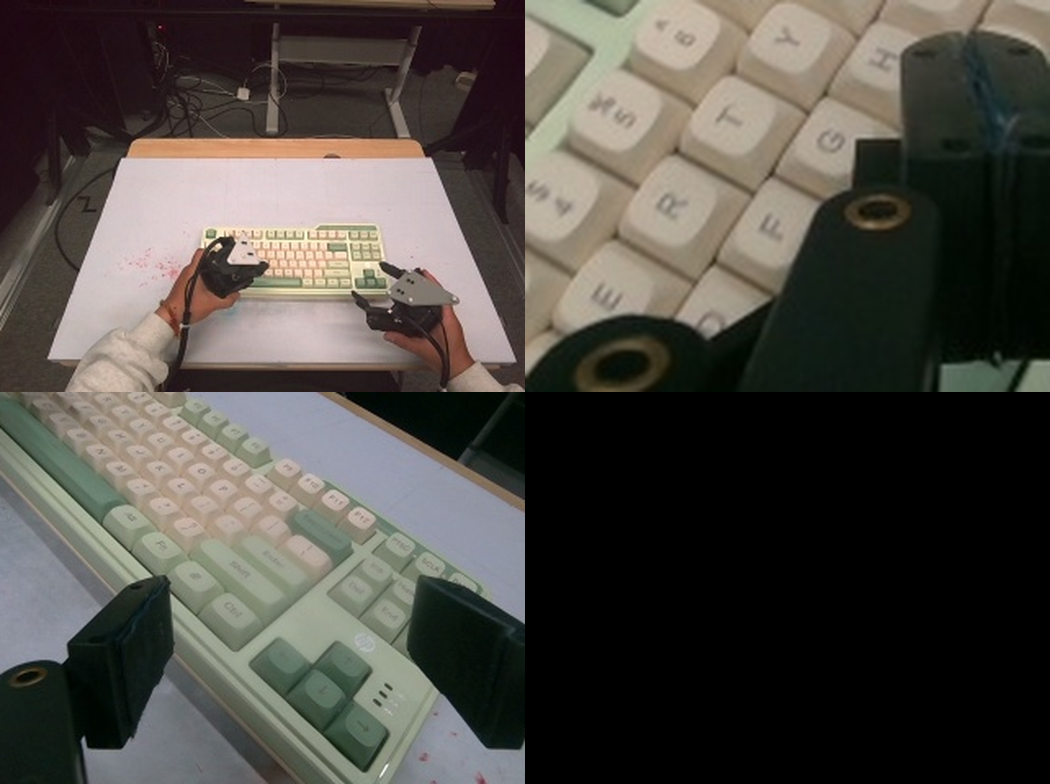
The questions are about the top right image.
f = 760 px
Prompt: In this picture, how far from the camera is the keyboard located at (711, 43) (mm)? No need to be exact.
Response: 147

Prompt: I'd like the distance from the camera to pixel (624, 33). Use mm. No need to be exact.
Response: 159

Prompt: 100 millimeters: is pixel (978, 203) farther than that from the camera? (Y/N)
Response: N

